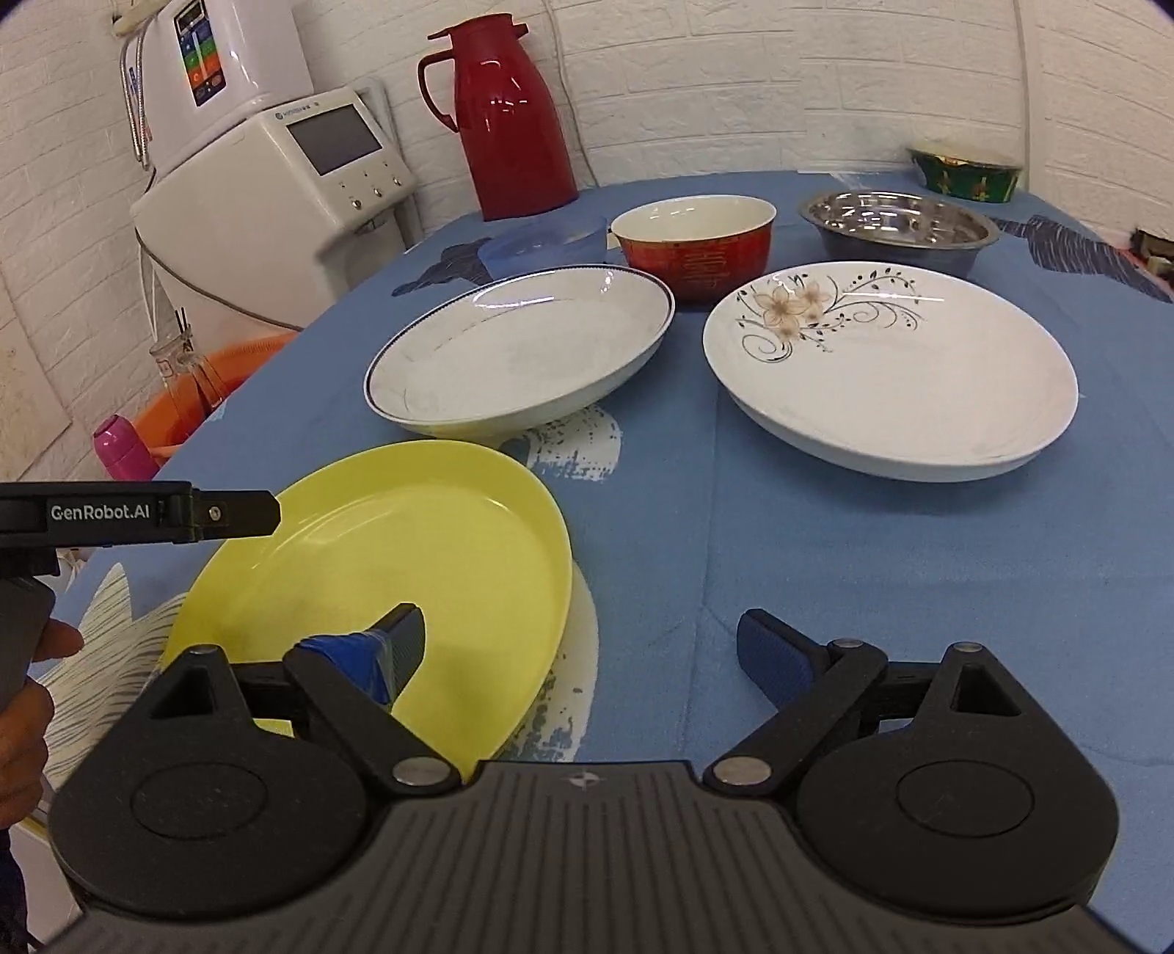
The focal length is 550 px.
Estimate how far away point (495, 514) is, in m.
0.224
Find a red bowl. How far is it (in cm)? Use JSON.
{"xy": [703, 246], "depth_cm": 28.7}
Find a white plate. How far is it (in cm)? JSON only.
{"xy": [511, 356], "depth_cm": 32.0}
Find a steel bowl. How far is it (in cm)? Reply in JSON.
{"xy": [874, 227], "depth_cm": 33.9}
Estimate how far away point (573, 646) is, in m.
0.173
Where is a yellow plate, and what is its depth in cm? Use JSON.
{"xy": [450, 528], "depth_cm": 22.6}
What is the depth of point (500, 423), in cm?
23.7
